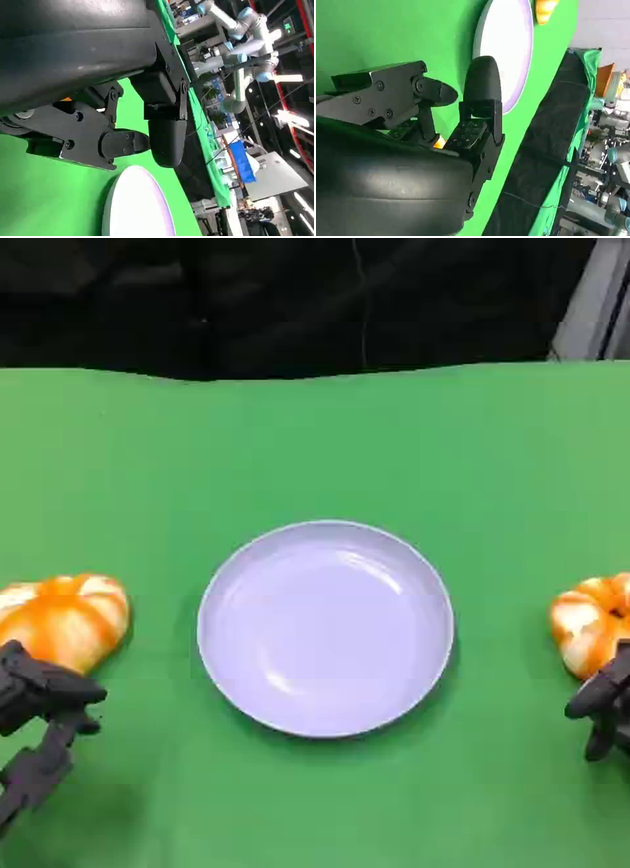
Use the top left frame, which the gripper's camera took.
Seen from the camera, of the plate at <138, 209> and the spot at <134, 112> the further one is the spot at <134, 112>.
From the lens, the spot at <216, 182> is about 101.6cm away.
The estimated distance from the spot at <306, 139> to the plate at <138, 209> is 621.2cm.
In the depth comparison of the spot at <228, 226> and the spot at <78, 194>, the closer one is the spot at <78, 194>.
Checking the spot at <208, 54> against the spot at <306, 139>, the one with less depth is the spot at <208, 54>.
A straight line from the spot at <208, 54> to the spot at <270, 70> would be 54.4cm long.
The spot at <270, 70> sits 164.2cm from the camera.
